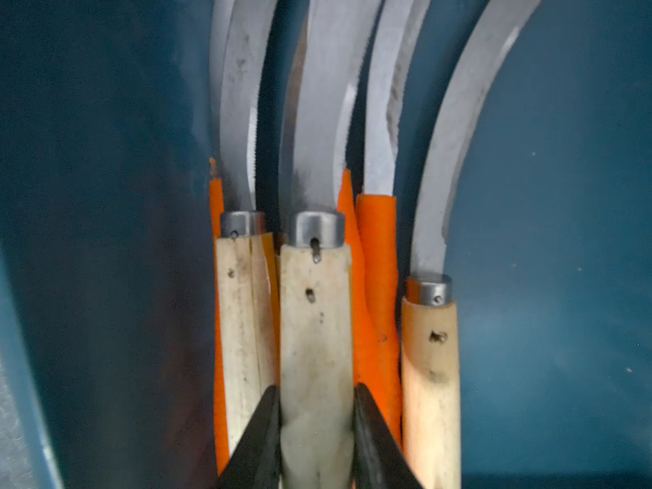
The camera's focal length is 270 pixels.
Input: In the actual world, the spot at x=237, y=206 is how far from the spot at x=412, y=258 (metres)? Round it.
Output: 0.07 metres
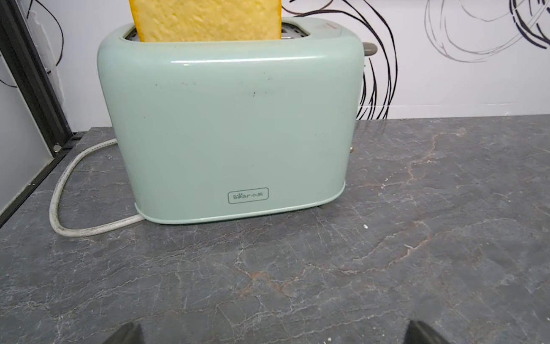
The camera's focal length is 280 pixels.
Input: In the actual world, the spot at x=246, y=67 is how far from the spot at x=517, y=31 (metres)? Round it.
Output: 0.53 metres
